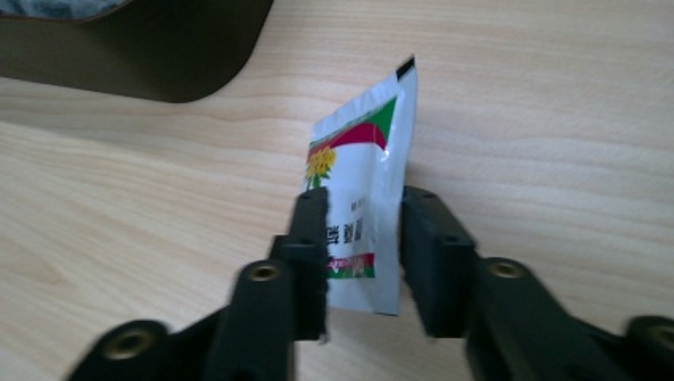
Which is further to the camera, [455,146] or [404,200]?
[455,146]

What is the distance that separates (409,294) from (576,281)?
6.1cm

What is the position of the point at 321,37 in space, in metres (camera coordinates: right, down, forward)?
(-0.008, -0.084, 0.189)

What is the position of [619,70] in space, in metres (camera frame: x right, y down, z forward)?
(0.120, -0.051, 0.146)

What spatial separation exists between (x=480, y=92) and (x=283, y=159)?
0.320ft

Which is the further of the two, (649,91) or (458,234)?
(649,91)

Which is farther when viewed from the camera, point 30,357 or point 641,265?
point 30,357

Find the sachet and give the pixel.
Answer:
[361,197]

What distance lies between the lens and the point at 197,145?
186 millimetres

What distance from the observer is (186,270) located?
0.541ft

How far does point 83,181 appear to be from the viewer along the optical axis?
0.198 metres

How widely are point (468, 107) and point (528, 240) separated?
0.063 metres

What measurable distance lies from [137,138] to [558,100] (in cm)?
21.6

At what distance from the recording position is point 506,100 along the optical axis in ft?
0.503

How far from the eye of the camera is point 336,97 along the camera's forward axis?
0.175 meters

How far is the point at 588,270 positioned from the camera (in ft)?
0.413

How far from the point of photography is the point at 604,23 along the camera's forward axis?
0.154 metres

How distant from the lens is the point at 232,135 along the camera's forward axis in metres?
0.183
